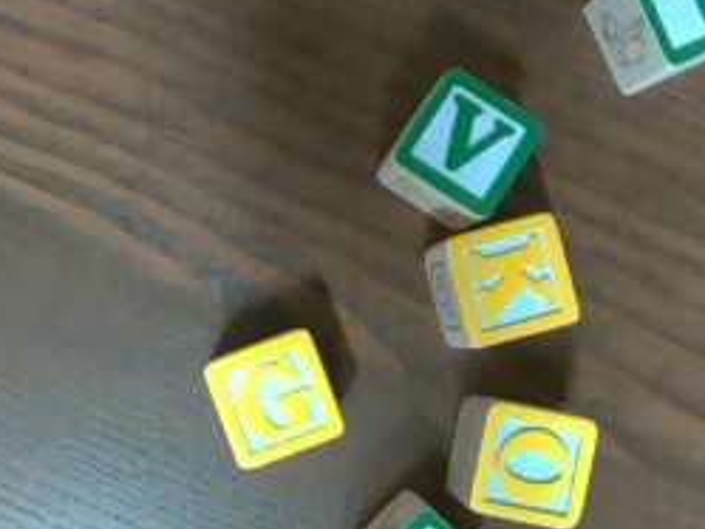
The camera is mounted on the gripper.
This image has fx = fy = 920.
Relative to the camera, point (287, 35) sits at a depth of 28cm.
In camera coordinates, point (471, 89) has a depth of 25cm.
The actual distance between point (281, 363) and point (287, 35) is close to 10cm.
From where the picture was taken, point (638, 60) is about 27cm away.
From point (26, 12) to point (117, 264) it is 8cm.
